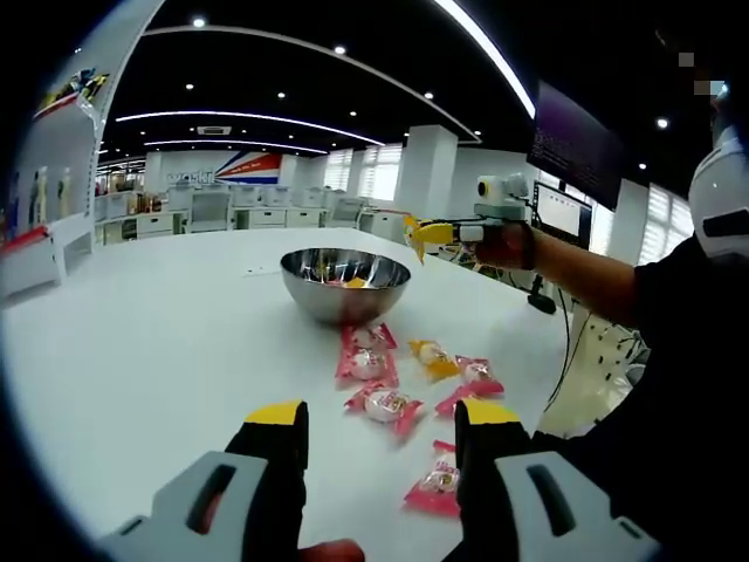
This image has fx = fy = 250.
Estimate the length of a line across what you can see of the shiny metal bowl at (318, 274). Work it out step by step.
Actual size ≈ 15.5 cm
Edge pixels: (285, 281), (401, 292)
Size in pixels = √((401 - 285)² + (292 - 281)²) = 117 px
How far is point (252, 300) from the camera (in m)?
0.397
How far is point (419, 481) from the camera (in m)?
0.146
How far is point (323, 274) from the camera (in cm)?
42.3
